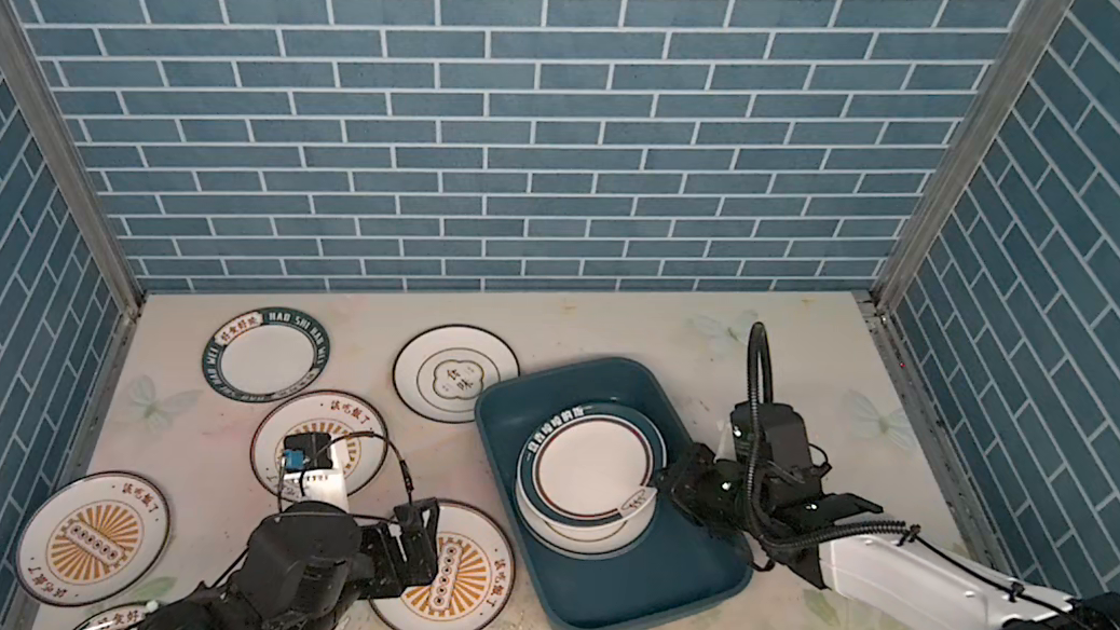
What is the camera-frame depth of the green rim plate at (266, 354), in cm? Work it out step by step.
Edges: (223, 396), (308, 311)
Actual size ≈ 18.1 cm
Size in the image = √((308 − 223)² + (396 − 311)²) = 120 px
Focal length ≈ 790 px
Distance = focal length × actual size / size in the image = 790 × 18.1 / 120 = 119.2 cm
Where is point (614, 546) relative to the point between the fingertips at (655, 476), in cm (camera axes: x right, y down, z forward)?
-4.4, 8.6, 2.0
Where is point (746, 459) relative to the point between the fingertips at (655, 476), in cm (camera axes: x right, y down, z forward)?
4.3, -4.2, -18.6
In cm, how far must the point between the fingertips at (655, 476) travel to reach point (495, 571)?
21.8
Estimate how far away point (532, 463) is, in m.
0.999
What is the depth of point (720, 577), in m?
0.930
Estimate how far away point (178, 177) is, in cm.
111.9
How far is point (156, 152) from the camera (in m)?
1.101
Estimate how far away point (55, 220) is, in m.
1.093
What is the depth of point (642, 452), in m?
0.962
